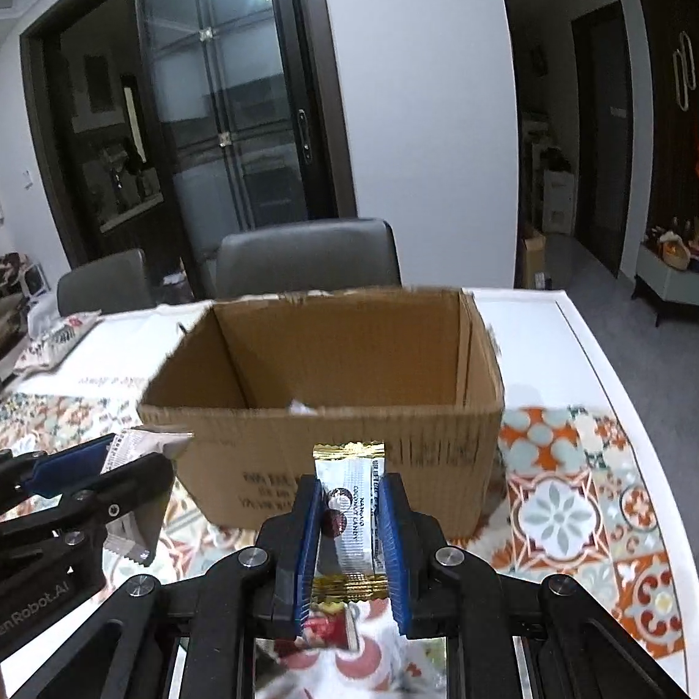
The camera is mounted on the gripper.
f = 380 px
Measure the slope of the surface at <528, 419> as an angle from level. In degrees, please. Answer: 0
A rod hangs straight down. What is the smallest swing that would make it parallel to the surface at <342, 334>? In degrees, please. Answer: 2
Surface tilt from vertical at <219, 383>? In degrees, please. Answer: 1
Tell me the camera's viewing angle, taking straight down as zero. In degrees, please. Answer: 56
